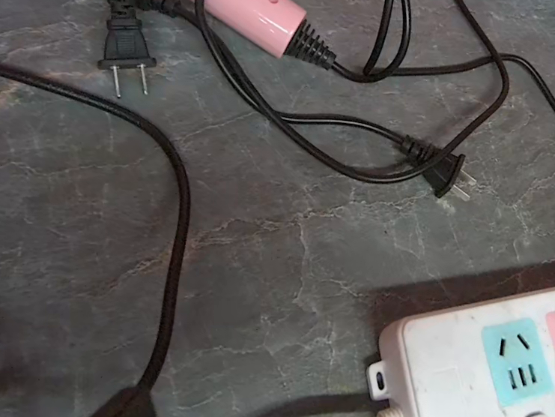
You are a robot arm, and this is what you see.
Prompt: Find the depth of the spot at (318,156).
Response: 29.0 centimetres.

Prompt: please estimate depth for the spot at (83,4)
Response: 30.8 centimetres.

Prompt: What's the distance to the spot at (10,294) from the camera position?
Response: 25.3 centimetres.

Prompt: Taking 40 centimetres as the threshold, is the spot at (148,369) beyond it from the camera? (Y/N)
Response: N.

